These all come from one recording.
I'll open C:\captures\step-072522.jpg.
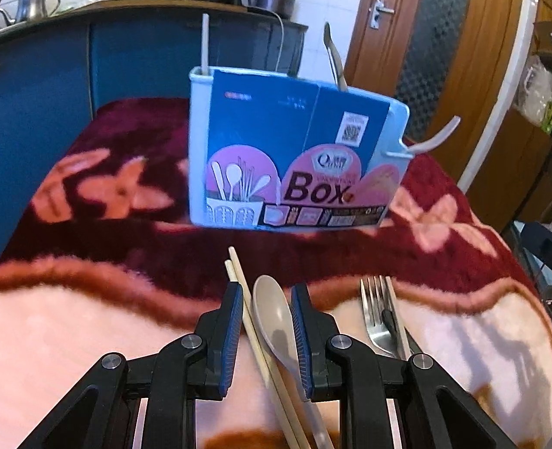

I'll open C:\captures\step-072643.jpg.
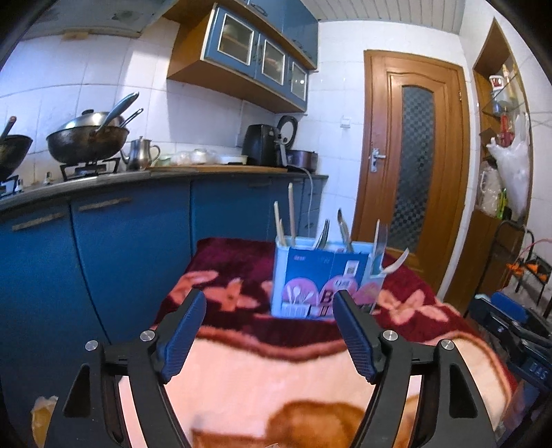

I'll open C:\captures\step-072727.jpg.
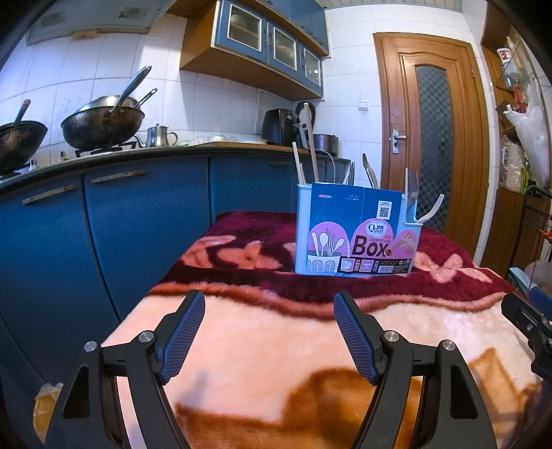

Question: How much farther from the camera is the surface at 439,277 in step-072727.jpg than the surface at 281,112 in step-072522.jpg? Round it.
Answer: 0.09 m

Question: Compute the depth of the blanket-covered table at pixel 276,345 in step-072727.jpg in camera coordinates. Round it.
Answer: 0.16 m

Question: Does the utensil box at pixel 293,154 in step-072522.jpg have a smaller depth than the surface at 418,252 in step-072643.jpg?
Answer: yep

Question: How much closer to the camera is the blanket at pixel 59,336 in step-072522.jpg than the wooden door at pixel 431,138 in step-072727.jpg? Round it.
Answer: 0.94 m

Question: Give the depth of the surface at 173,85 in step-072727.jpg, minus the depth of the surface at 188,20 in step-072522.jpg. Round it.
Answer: 0.30 m

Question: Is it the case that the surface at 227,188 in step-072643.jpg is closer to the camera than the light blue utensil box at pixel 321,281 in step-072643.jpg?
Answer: nope

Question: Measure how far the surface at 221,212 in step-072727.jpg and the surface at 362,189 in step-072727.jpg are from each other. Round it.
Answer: 0.54 m

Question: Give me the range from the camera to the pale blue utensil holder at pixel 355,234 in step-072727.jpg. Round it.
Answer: 0.25 m

